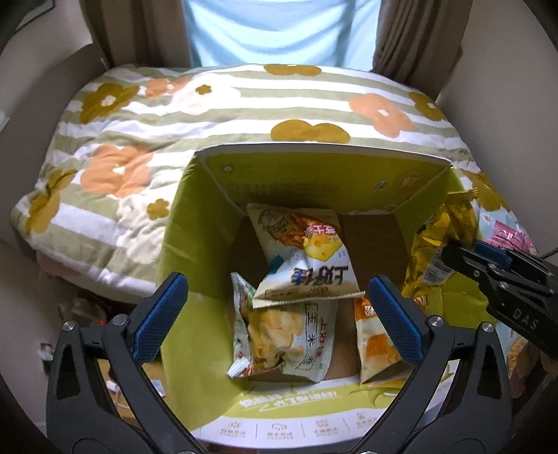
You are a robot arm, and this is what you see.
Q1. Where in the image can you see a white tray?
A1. not in frame

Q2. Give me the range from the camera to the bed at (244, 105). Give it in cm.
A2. 64.8 cm

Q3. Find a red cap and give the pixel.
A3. not in the image

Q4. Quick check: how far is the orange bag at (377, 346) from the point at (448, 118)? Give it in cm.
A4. 130.1 cm

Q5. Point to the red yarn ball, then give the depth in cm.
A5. not in frame

